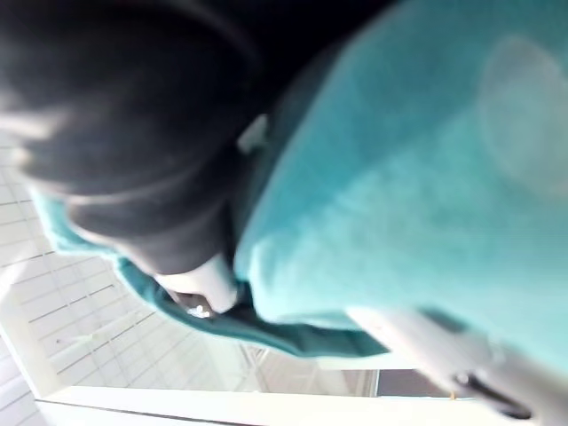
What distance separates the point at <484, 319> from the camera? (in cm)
6.2

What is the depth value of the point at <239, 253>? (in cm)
7.9

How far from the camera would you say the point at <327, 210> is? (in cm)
6.3

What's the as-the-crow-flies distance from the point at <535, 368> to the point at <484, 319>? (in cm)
1.7

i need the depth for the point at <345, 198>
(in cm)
6.0

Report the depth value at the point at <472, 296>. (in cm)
6.1

